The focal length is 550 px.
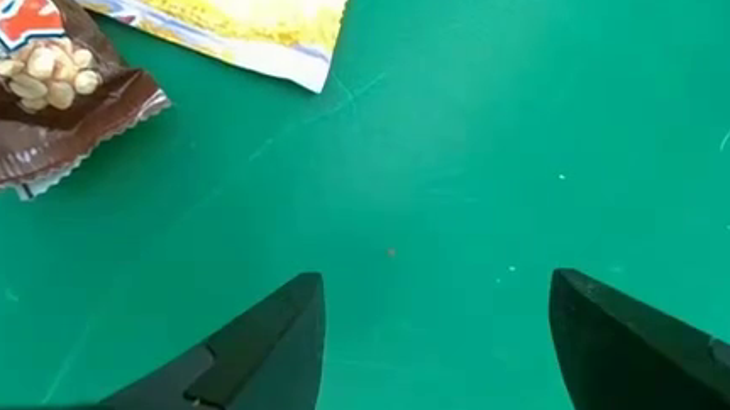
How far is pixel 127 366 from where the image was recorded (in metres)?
0.14

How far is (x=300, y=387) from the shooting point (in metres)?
0.09

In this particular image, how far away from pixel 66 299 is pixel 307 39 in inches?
3.59

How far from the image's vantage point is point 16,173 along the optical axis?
11.9cm

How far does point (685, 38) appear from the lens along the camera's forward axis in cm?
18.7

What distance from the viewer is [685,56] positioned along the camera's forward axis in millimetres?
187

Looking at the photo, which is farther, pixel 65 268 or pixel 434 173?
pixel 434 173

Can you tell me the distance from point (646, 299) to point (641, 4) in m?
0.10

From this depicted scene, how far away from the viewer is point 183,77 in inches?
5.74

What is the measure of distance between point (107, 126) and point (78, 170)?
0.02 m

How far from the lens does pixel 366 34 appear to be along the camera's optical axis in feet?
0.52

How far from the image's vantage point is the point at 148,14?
0.14 metres

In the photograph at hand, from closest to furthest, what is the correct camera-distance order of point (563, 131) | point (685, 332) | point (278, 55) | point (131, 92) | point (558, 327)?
point (685, 332) → point (558, 327) → point (131, 92) → point (278, 55) → point (563, 131)

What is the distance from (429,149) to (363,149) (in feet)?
0.07

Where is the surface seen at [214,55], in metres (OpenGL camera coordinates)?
(-0.039, 0.039, -0.146)

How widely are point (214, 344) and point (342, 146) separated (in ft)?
0.30

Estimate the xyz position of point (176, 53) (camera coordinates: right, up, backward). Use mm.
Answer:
(-49, 39, -145)

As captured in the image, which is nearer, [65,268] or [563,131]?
[65,268]

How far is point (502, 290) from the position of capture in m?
0.17

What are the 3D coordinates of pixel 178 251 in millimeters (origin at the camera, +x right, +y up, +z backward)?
(-49, -12, -146)

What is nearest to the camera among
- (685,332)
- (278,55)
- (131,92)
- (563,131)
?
(685,332)

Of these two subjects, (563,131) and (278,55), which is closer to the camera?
(278,55)
